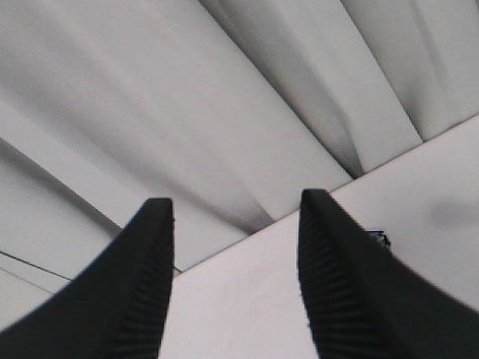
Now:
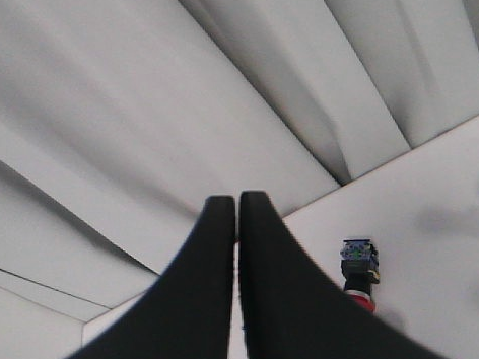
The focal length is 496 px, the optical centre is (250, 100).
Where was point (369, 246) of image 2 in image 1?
[383, 237]
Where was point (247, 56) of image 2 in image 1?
[261, 50]
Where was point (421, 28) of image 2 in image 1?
[433, 21]
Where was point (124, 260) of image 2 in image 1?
hidden
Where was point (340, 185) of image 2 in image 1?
[353, 177]
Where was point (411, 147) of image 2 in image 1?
[423, 140]
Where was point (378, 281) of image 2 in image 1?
hidden
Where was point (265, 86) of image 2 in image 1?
[279, 80]
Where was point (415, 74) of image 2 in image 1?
[427, 67]
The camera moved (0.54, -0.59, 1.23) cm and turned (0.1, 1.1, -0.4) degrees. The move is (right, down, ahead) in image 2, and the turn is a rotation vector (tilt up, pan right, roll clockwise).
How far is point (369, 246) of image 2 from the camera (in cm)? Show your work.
Same point in image 1: (383, 237)
Lens distortion: small
With the camera's turn undone = (383, 237) rotated by (-0.1, -1.1, 0.4) degrees = (372, 238)
Disparity in y = 238 − 246 = -8 px, too small to triangulate
Depth ≈ 57.4 cm
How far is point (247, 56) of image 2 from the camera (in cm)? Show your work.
Same point in image 1: (261, 50)
Lens distortion: small
With the camera's turn undone = (261, 50) rotated by (-0.1, -1.1, 0.4) degrees = (252, 51)
Disparity in x = 252 − 247 = 5 px, too small to triangulate
Depth ≈ 50.9 cm
